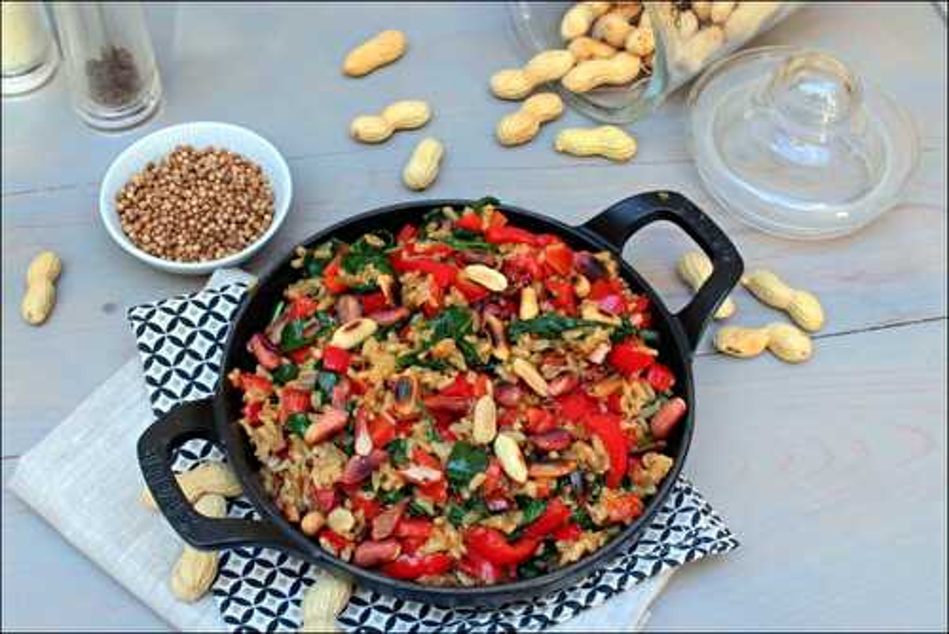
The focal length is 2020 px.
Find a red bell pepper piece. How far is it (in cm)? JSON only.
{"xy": [610, 445], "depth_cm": 82.6}
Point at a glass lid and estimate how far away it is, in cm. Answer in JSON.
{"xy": [800, 143], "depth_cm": 102.2}
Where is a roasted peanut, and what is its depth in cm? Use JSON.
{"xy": [198, 560], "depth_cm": 83.1}
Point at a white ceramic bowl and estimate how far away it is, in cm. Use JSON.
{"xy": [196, 141], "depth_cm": 97.6}
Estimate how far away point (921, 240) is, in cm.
99.8
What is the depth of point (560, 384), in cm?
83.4
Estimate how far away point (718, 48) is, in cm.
102.4
